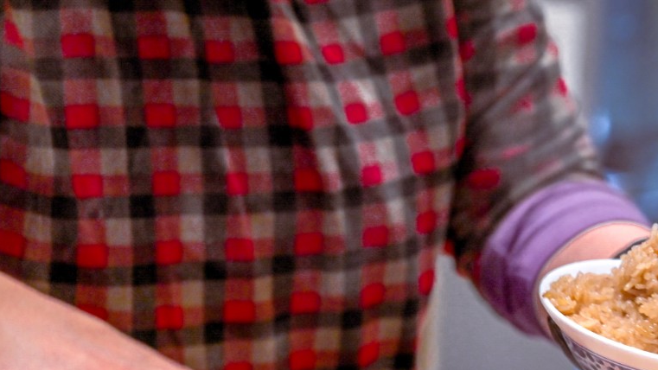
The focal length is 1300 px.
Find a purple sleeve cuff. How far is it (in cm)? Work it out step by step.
Position in the image: (542, 242)
Edge pixels: (488, 301), (601, 182)
Apparent size = √((601 − 488)² + (301 − 182)²) = 164 px
Real size ≈ 8.2 cm
Depth = focal length × real size / apparent size = 1300 × 8.2 / 164 = 65.0 cm
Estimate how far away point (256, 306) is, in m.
0.609
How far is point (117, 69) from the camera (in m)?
0.554
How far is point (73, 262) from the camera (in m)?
0.565
